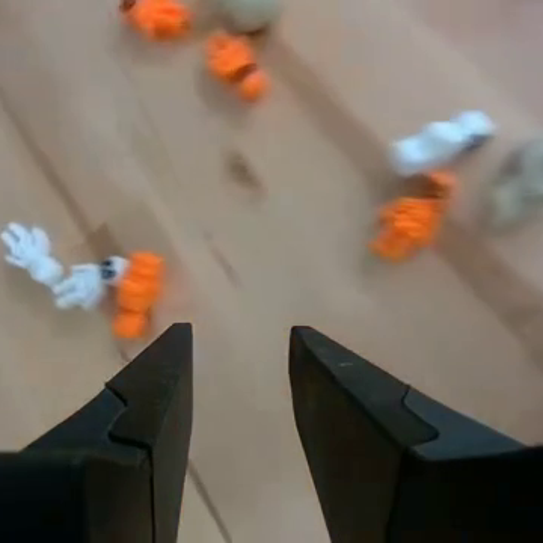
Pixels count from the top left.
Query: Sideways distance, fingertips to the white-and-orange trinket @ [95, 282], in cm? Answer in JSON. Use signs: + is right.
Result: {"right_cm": -5.5}
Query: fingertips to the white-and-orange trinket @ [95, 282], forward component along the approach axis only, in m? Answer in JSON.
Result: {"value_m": 0.089}
